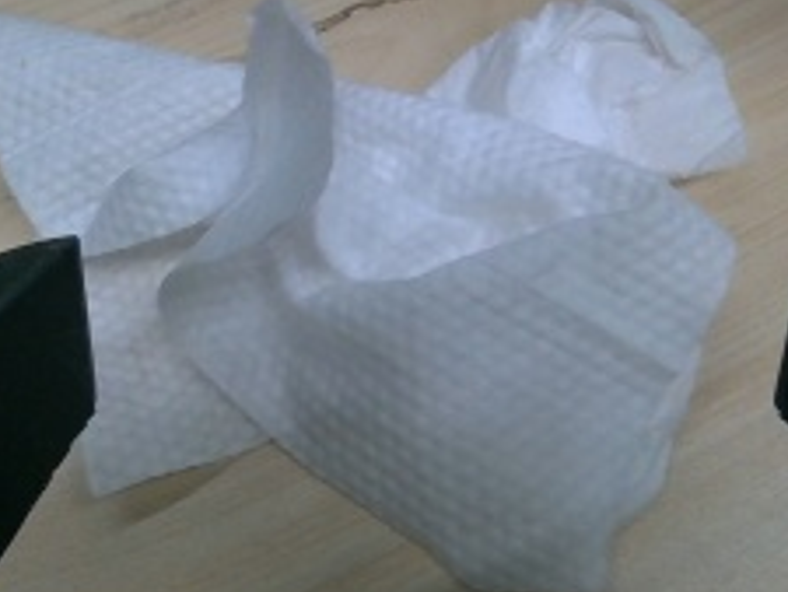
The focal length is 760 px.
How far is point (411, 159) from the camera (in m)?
0.16
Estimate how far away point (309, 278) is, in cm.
14.7
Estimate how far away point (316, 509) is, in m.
0.14
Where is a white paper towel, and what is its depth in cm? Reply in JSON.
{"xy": [408, 288], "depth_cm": 13.6}
